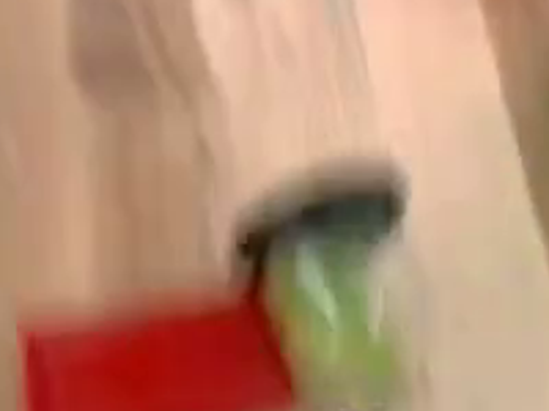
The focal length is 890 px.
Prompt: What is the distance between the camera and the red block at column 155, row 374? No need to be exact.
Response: 23 centimetres

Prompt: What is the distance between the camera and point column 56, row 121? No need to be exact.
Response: 28 centimetres

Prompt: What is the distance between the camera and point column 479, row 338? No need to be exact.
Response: 25 centimetres

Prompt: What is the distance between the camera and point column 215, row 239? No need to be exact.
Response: 26 centimetres

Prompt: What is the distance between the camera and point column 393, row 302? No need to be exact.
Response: 25 centimetres

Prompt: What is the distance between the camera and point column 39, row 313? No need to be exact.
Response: 25 centimetres

